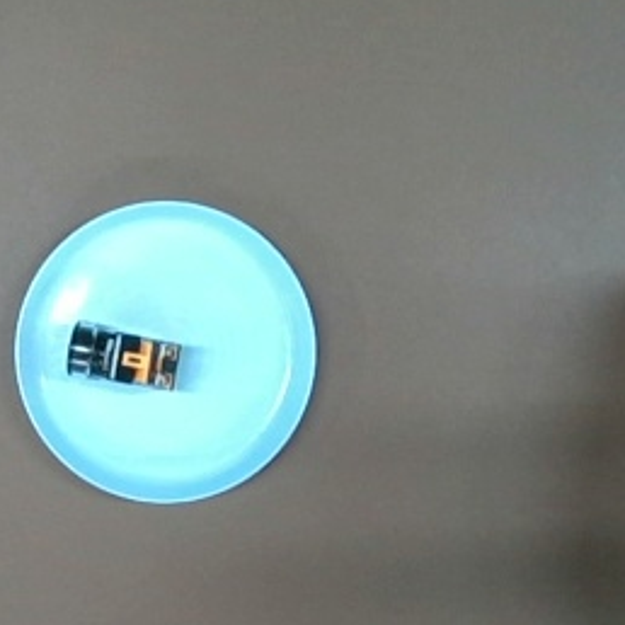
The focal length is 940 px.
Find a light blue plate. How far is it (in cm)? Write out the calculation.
Pixel: (182, 274)
Edge pixels: (15, 352), (316, 352)
Size in pixels = 316 − 15 = 301 px
True size ≈ 18.7 cm
Depth = focal length × true size ÷ size in pixels = 940 × 18.7 ÷ 301 = 58.4 cm
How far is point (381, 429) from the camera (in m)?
0.61
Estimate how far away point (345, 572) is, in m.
0.62
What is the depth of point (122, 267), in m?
0.59
